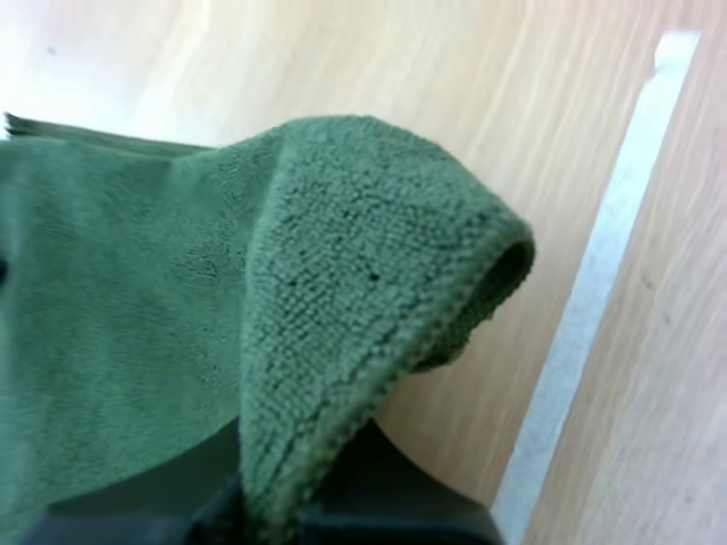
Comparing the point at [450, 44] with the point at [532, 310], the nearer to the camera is the point at [532, 310].
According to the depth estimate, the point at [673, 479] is 5.2 inches from the camera.
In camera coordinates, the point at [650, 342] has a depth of 5.6 inches.
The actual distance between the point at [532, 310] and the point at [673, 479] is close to 2.6 inches.
